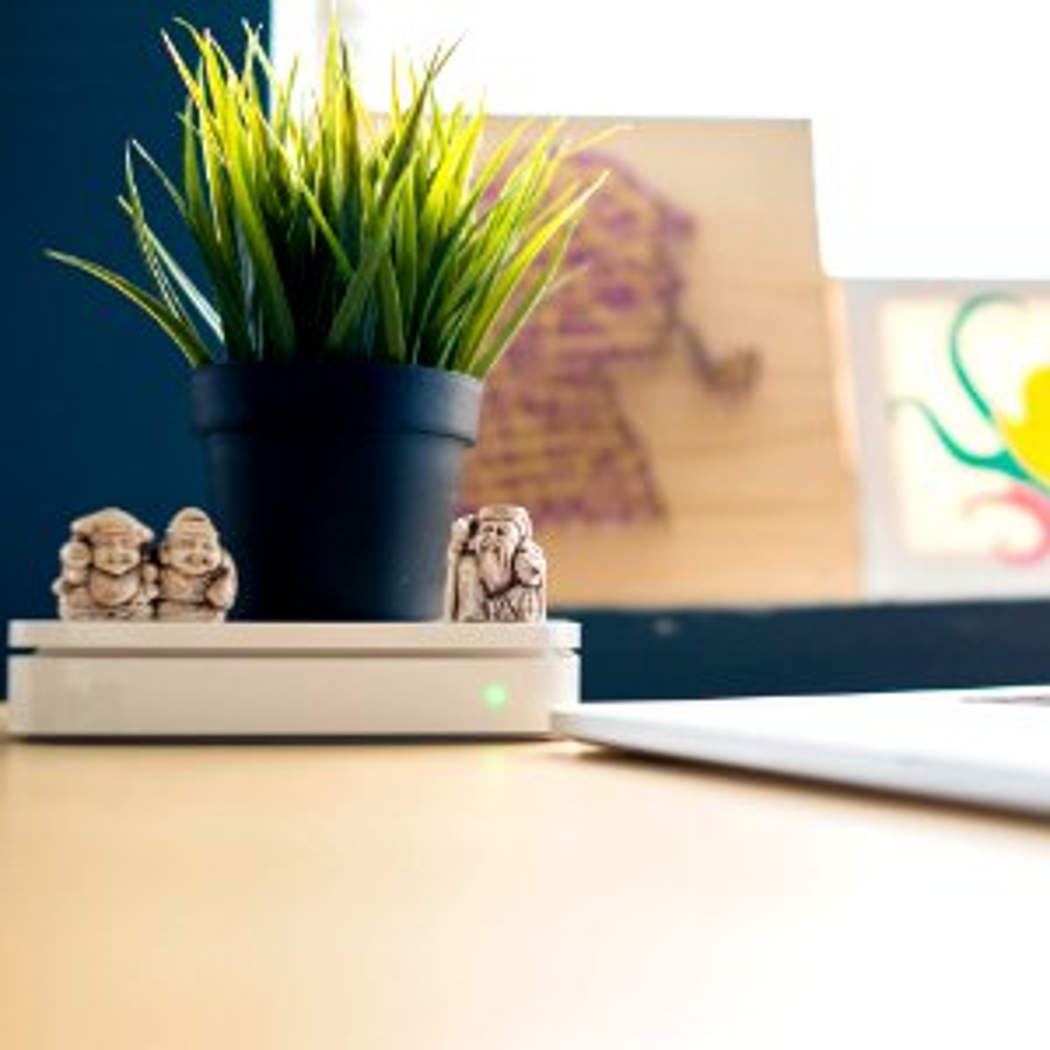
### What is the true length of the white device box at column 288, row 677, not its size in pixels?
17 centimeters

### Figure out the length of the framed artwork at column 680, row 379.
23 centimeters

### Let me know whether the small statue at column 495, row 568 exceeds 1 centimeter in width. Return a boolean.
true

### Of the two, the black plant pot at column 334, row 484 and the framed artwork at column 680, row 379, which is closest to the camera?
the black plant pot

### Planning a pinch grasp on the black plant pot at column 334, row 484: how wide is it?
10 centimeters

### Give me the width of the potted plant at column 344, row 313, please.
17 centimeters

